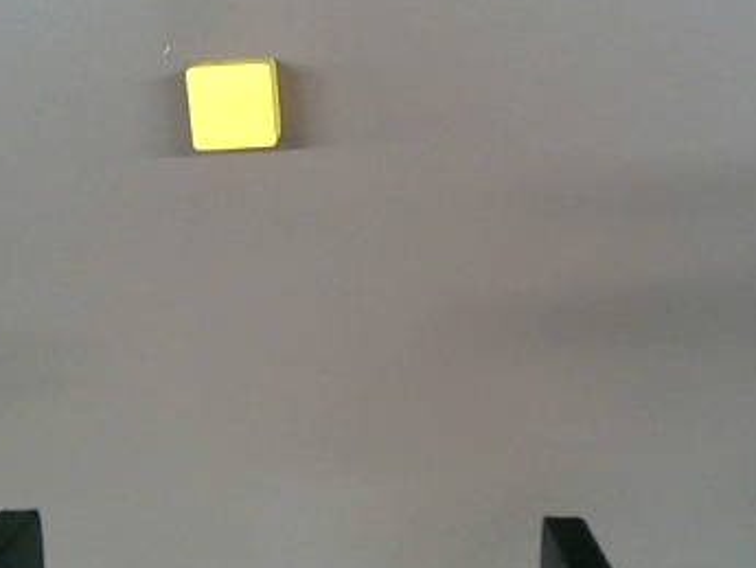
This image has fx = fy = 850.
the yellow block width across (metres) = 0.053
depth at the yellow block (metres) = 0.501
